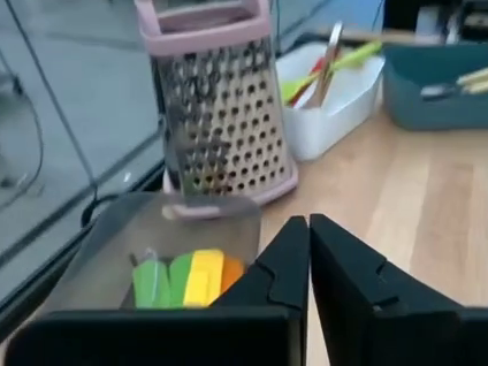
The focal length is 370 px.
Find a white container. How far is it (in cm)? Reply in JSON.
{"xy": [315, 126], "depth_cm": 45.6}
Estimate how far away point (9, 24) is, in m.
4.17
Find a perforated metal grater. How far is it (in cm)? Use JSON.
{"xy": [205, 38], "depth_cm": 30.7}
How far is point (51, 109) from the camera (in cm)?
251.2
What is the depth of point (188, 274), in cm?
33.8
